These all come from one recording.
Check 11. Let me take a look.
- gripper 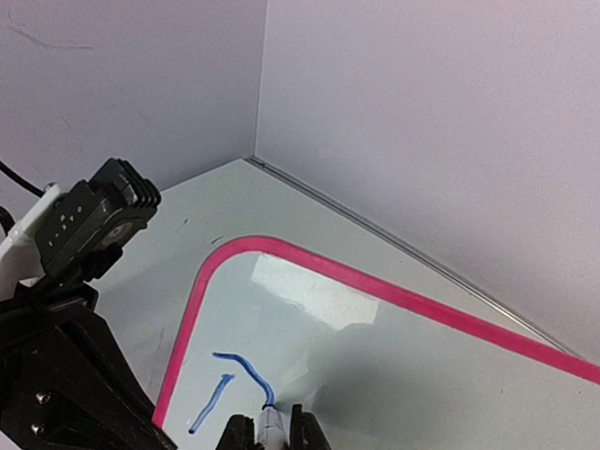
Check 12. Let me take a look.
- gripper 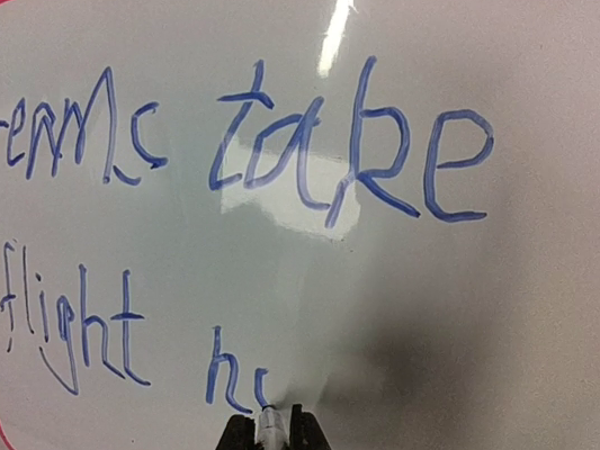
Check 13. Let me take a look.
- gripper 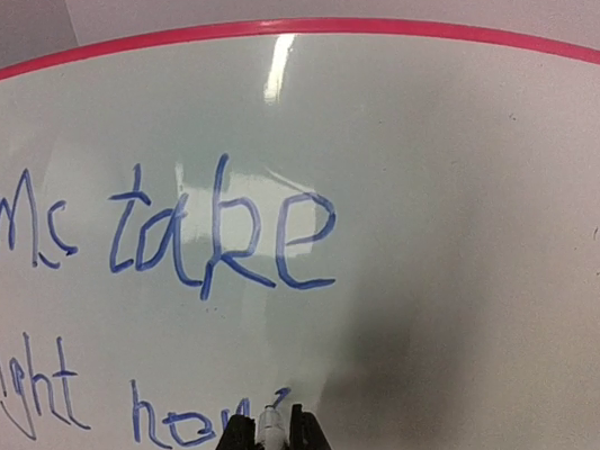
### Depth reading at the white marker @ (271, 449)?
7.8 cm

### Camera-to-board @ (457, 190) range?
12.1 cm

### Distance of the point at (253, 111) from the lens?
12.6 cm

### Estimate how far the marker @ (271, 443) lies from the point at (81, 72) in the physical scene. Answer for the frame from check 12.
14.4 cm

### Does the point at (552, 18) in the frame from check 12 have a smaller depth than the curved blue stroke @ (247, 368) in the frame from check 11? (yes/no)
Yes

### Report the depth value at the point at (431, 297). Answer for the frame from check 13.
12.6 cm

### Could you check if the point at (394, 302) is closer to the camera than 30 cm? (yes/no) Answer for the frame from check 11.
Yes

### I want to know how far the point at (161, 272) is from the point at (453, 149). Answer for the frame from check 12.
10.5 cm

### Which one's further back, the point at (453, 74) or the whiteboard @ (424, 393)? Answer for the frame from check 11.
The point at (453, 74)

